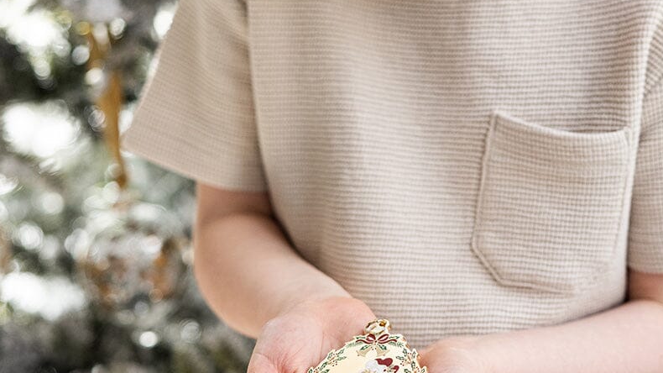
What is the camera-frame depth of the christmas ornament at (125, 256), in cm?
146.4
